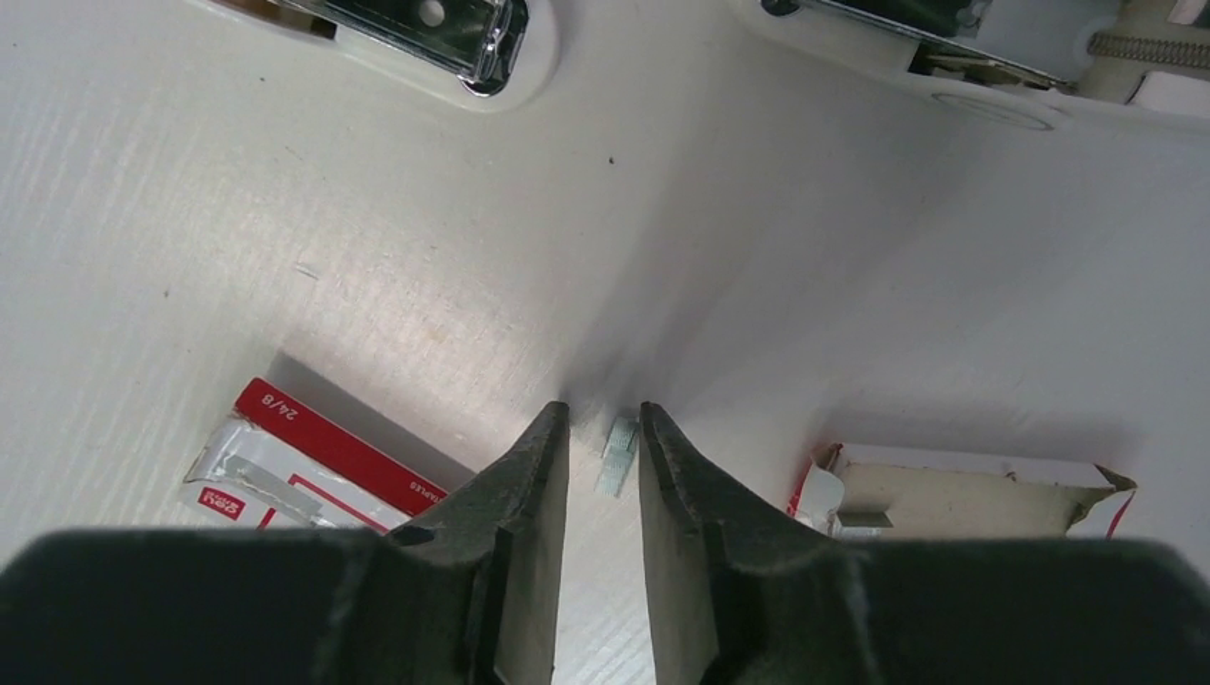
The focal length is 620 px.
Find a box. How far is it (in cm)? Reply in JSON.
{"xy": [909, 493], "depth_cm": 15.9}
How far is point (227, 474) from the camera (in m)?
0.139
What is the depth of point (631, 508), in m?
0.163
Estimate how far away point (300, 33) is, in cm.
10.7
